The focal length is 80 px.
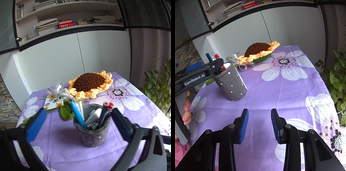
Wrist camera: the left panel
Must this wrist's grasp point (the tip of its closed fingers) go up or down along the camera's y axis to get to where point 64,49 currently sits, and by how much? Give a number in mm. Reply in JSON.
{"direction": "up", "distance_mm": 321}

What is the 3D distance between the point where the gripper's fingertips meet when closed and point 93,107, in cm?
4.7

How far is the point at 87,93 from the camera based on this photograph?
11.04 inches

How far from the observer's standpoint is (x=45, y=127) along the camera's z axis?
0.23 m

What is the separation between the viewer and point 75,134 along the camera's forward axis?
0.679ft

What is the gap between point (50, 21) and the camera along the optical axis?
46.5 cm

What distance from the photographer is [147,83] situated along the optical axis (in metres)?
0.46

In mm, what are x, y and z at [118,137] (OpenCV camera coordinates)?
(95, 142, 176)

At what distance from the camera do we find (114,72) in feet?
1.70

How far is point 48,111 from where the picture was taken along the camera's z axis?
0.927 feet

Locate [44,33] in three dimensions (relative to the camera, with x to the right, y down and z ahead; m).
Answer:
(-0.316, -0.420, 0.488)

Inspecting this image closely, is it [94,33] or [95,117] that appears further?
[94,33]

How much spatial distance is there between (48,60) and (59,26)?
0.29 metres

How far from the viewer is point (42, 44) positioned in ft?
1.66

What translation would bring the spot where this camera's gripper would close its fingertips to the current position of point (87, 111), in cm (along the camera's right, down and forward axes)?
(1.5, 2.0, 3.6)

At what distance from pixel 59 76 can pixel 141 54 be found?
0.83 metres

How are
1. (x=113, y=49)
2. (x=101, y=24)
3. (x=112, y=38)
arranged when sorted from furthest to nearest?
(x=113, y=49) > (x=112, y=38) > (x=101, y=24)

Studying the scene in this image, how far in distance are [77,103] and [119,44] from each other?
29.99 inches

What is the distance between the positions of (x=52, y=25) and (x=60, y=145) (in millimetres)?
771

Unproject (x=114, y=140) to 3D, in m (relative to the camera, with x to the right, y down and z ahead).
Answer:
(0.081, 0.148, 0.170)

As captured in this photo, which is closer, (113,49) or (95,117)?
(95,117)

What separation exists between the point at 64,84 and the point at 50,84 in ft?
0.94

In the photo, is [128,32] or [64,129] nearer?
[64,129]

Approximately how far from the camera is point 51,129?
225 mm

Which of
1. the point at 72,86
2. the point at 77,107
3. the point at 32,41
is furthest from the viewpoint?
the point at 32,41

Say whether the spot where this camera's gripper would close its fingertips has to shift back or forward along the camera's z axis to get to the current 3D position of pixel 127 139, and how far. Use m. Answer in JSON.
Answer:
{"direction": "back", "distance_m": 0.067}

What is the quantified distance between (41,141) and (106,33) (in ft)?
2.68
